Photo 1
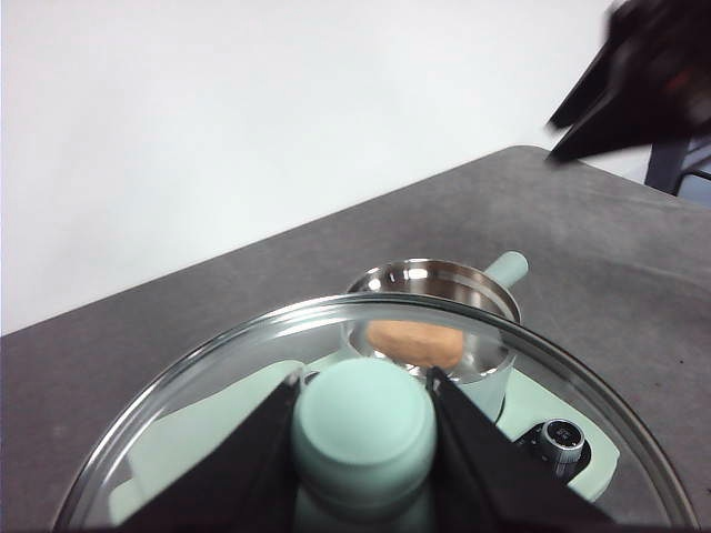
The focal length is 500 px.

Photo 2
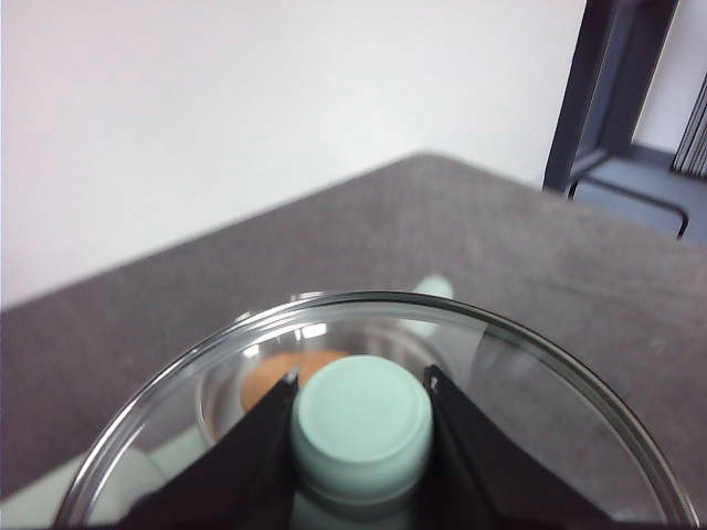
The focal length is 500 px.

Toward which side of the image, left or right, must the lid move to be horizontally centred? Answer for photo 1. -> Right
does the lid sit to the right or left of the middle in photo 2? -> Right
